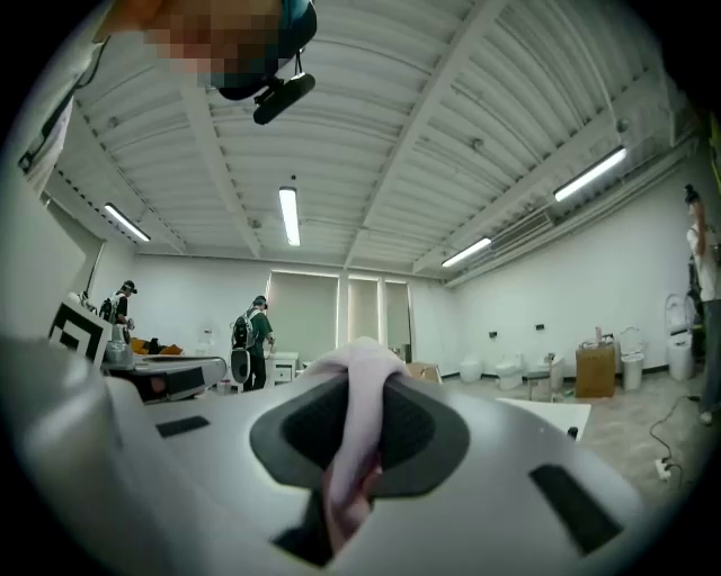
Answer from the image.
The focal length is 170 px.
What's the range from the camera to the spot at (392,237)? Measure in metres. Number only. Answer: 3.186
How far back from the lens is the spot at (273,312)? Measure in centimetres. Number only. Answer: 344.3
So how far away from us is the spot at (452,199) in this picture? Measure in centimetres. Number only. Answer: 216.8
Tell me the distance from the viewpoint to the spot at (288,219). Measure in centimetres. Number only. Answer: 206.0
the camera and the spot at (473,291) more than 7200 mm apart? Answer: no
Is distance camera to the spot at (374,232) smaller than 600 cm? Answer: yes
